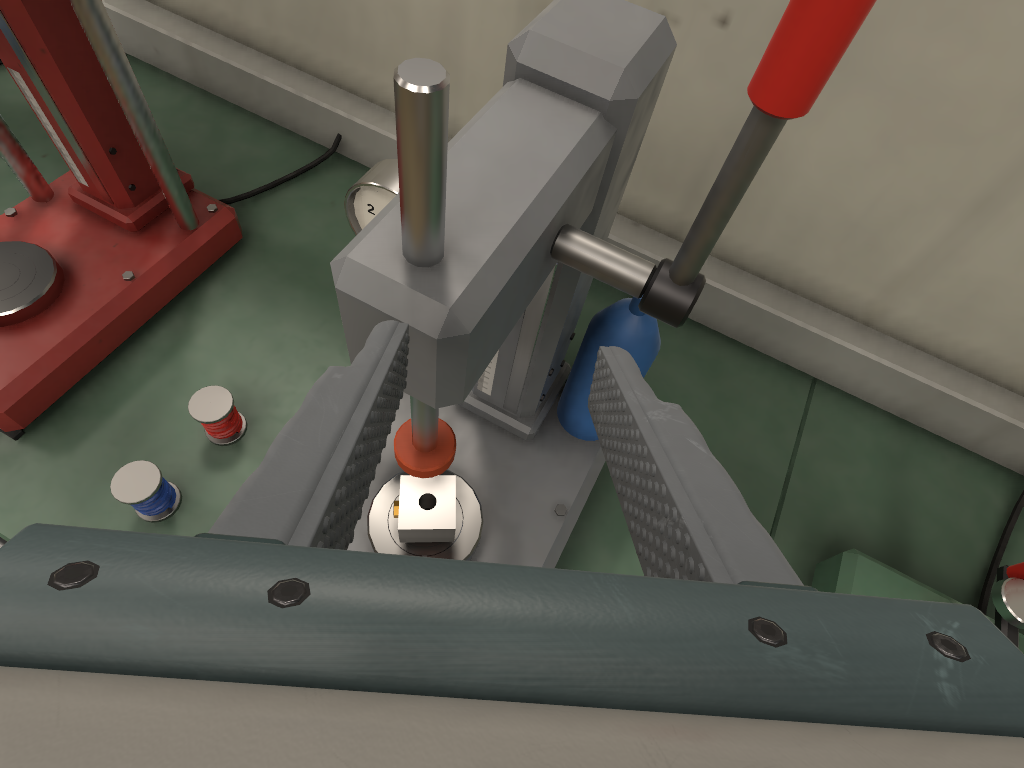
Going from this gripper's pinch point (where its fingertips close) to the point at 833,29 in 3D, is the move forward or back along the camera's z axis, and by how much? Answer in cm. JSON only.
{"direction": "back", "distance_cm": 2.4}

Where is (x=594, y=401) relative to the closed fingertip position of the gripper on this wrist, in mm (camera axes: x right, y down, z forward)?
(32, 12, -4)

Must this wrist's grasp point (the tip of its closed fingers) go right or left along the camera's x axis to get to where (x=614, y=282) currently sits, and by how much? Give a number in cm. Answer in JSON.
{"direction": "right", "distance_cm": 5.8}

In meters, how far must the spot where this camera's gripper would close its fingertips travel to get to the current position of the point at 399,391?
0.039

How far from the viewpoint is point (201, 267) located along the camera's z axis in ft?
2.461

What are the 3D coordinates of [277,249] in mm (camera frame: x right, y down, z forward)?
(-322, -185, 806)

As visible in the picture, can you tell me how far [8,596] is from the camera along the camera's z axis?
6.3 centimetres

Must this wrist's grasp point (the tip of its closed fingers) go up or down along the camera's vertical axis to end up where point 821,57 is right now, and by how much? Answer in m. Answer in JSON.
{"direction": "up", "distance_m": 0.100}

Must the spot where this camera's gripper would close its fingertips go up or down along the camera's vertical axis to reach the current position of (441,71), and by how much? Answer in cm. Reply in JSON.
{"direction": "up", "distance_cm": 9.2}

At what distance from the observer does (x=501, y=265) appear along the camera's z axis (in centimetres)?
26.0

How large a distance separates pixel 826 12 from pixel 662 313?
0.147 meters

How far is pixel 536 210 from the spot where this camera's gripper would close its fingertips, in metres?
0.104

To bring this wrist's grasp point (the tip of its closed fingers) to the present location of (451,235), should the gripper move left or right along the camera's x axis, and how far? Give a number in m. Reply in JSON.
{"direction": "left", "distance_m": 0.023}

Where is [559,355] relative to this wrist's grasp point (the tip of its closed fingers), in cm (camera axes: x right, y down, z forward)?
(5.0, -2.1, 36.7)

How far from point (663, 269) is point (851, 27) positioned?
0.425 ft

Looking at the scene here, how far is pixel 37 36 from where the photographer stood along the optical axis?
53.2 centimetres

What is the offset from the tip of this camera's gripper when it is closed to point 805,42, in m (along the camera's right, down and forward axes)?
(0.098, -0.104, -0.019)

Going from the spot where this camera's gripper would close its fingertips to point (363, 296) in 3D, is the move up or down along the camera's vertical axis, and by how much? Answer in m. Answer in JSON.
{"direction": "up", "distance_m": 0.030}

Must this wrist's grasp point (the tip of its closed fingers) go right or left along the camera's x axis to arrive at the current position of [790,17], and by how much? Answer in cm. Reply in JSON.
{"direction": "right", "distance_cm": 9.4}
